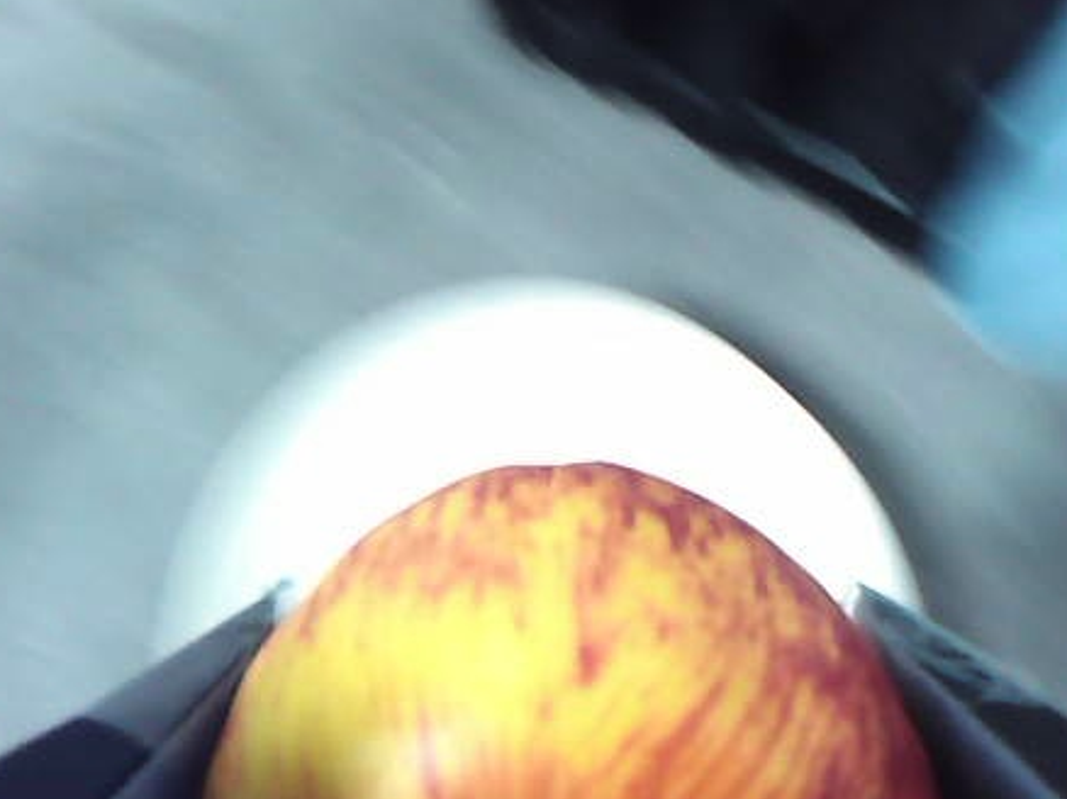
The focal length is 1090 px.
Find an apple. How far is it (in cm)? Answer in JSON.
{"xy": [566, 688], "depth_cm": 8.2}
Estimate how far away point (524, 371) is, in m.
0.316
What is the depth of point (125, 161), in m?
0.398
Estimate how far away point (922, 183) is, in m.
0.290
